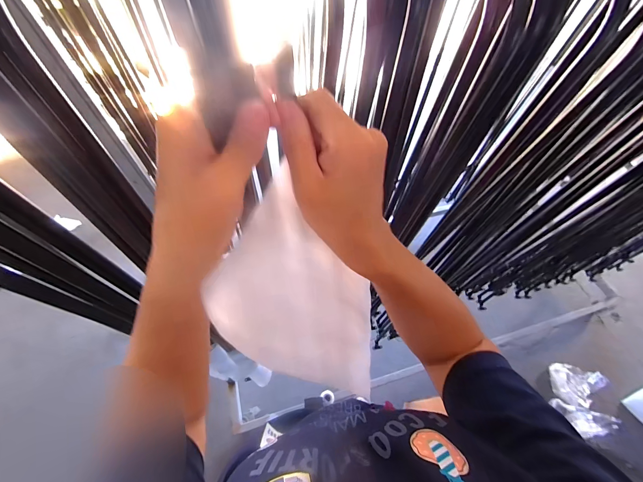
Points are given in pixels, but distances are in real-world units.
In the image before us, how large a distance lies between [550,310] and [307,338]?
177.6cm

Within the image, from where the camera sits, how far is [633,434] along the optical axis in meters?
1.22

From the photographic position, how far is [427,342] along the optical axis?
286mm

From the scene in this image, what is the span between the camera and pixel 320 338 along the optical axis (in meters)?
0.23

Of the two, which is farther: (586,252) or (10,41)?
(586,252)

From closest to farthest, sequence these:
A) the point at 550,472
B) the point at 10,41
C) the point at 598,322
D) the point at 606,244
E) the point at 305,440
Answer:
the point at 10,41
the point at 550,472
the point at 305,440
the point at 606,244
the point at 598,322

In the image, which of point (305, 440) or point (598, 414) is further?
point (598, 414)

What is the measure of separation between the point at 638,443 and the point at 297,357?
1872 mm

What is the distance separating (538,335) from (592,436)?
0.42 m

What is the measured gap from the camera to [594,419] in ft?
4.05

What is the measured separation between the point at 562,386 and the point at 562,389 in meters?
0.01

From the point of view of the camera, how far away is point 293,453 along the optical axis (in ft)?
0.77

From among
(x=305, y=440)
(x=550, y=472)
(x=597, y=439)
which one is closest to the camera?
(x=550, y=472)

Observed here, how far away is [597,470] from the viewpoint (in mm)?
182

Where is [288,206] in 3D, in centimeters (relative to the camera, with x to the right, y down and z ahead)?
(-2.1, -2.3, 18.4)

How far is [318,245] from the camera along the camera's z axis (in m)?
0.20

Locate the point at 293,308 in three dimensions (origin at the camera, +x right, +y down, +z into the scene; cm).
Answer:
(-2.0, 4.9, 20.3)

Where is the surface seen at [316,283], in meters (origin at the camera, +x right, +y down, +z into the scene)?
(-0.004, 0.032, 0.211)

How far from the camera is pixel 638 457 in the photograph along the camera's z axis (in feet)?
3.94

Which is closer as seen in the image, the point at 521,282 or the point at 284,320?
the point at 284,320

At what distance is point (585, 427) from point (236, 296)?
5.847 feet

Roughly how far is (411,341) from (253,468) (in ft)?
0.59

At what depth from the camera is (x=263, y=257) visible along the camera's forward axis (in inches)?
6.95
